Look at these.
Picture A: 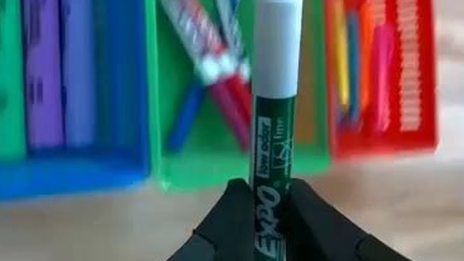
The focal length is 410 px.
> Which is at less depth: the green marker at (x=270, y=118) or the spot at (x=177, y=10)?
The green marker at (x=270, y=118)
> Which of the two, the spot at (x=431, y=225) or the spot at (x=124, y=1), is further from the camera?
The spot at (x=431, y=225)
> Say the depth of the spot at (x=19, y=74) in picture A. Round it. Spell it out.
Seven inches
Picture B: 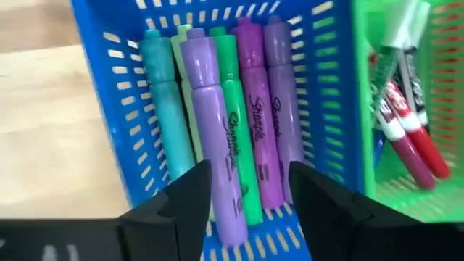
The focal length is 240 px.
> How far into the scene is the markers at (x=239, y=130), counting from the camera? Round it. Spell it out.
Six inches
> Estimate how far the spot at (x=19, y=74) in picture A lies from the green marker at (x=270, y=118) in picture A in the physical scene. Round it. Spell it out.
Six inches
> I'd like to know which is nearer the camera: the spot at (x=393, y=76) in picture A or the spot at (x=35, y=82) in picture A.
The spot at (x=35, y=82) in picture A
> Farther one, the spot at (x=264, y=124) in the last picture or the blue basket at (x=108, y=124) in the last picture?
The spot at (x=264, y=124) in the last picture
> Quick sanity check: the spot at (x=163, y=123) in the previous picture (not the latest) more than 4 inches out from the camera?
Yes
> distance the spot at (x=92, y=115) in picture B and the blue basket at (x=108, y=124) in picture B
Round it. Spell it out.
Three inches
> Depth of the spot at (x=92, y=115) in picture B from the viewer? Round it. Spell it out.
Six inches
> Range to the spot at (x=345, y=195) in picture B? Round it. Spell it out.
Three inches
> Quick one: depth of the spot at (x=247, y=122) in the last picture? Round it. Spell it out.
Six inches
